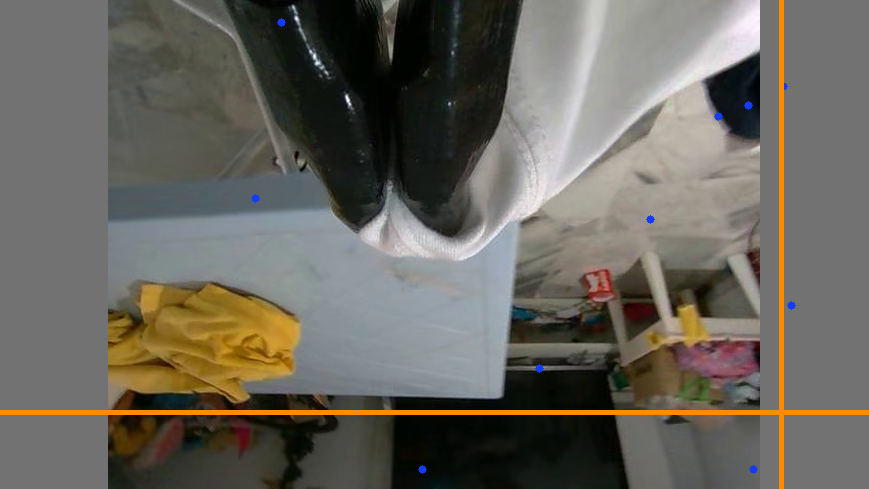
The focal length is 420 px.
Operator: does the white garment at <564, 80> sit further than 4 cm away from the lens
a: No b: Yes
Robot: b
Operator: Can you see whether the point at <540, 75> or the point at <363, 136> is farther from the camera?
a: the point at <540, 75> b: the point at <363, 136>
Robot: a
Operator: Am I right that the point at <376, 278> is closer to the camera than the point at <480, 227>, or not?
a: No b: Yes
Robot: a
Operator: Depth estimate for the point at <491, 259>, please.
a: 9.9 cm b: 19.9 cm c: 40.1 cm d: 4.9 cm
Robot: c
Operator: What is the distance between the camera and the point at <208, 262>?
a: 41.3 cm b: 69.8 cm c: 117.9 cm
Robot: a
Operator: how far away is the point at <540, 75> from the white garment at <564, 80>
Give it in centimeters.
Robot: 0.6 cm
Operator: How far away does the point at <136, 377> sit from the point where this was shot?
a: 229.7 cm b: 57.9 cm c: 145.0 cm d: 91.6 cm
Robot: b
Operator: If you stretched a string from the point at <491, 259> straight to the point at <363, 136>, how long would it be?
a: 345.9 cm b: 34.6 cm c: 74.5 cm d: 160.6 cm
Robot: b
